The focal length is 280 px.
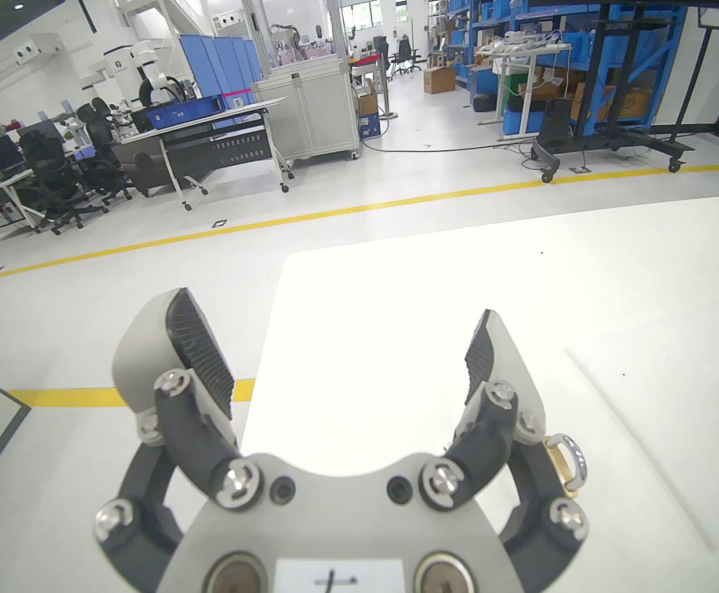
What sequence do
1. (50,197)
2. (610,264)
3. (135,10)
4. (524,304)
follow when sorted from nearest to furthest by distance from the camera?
(524,304) < (610,264) < (50,197) < (135,10)

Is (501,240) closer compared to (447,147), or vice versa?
(501,240)

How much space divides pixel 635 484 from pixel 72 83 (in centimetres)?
728.8

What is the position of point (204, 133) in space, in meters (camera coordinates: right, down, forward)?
(-1.388, -1.472, 2.376)

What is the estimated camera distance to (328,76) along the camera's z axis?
2.670m

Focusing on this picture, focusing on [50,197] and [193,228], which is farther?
[50,197]

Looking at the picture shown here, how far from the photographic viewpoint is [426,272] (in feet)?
1.389

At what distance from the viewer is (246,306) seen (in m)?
1.497

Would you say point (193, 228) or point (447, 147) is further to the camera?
point (447, 147)

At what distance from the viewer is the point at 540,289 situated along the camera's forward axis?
14.54 inches

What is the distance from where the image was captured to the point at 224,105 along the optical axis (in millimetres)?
2385

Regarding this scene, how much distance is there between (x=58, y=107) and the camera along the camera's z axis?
3.953 meters

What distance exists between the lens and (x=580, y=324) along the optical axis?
0.325 meters

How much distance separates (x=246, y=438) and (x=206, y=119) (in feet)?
9.254

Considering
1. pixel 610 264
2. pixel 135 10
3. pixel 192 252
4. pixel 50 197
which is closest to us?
pixel 610 264

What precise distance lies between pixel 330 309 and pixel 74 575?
49.44 inches

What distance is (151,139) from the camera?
2.708 meters

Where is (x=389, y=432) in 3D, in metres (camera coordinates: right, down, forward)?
(0.030, 0.134, 0.271)

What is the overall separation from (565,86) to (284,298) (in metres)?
3.438

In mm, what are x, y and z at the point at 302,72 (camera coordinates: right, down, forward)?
(-556, -2188, 2617)

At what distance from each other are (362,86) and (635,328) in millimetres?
4415

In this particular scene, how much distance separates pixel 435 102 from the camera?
432.2 centimetres

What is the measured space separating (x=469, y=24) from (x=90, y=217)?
19.255 feet
